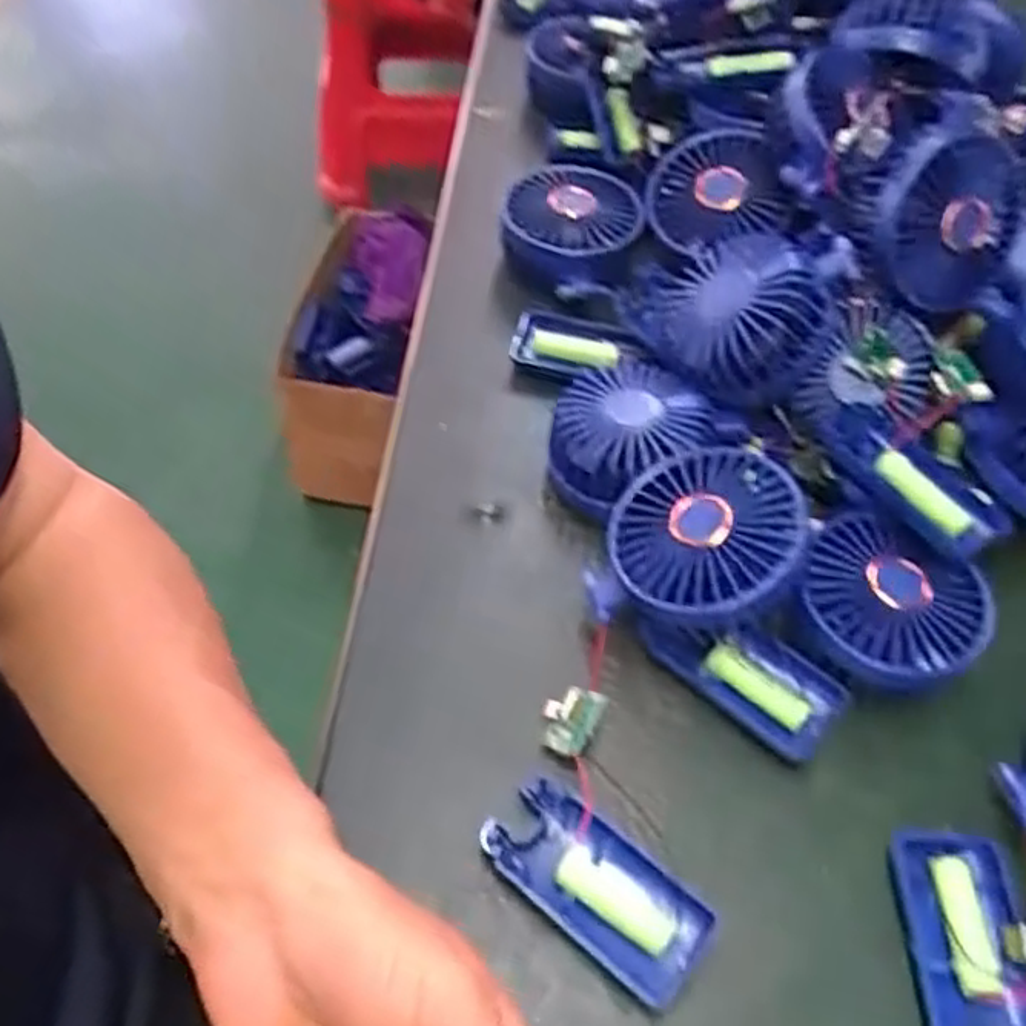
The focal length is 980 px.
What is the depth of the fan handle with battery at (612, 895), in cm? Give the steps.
Edges: (486, 820), (679, 993)
True size ≈ 10.4 cm
Apparent size = √((679 - 486)² + (993 - 820)²) = 259 px
Depth = focal length × true size / apparent size = 980 × 10.4 / 259 = 39.4 cm
